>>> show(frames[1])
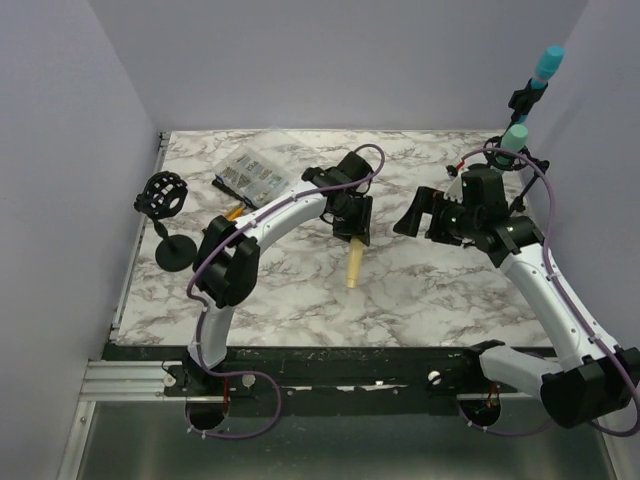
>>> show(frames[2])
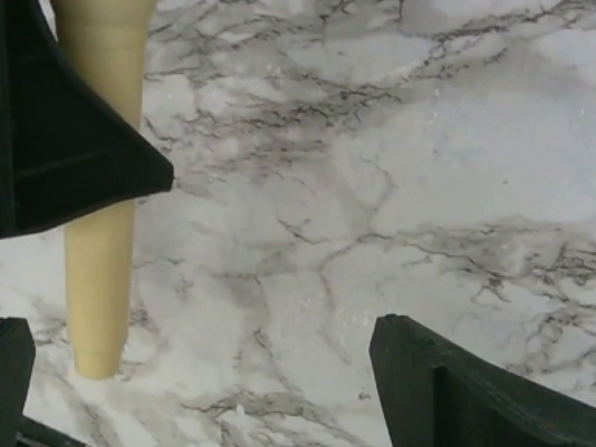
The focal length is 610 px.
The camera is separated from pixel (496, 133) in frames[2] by 308 millimeters.
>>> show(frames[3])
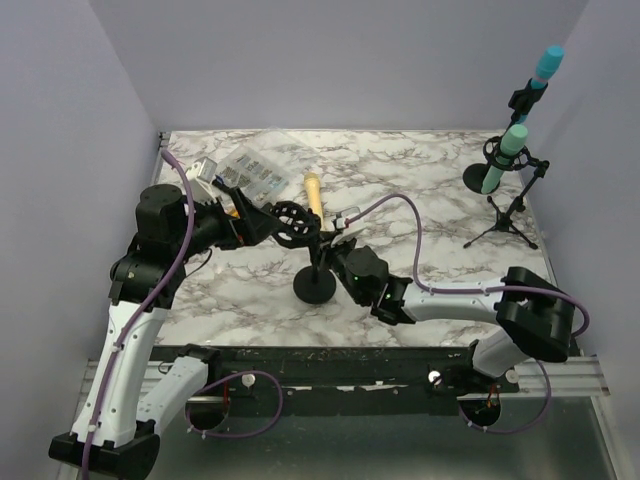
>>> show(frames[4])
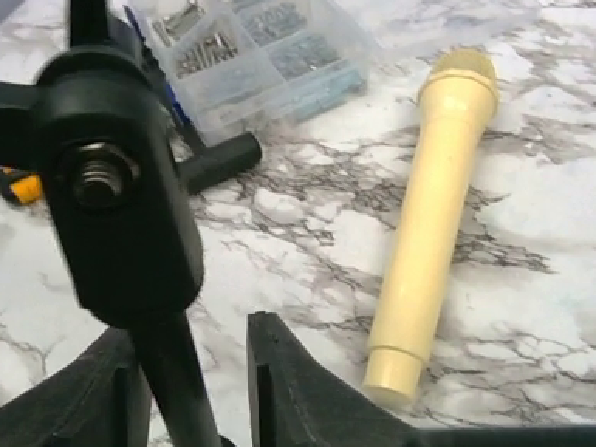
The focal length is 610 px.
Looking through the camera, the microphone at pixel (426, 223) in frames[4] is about 341 millimeters away.
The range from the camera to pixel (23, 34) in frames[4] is 581 millimeters.
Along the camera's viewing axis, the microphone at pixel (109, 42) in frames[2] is 222 millimeters out.
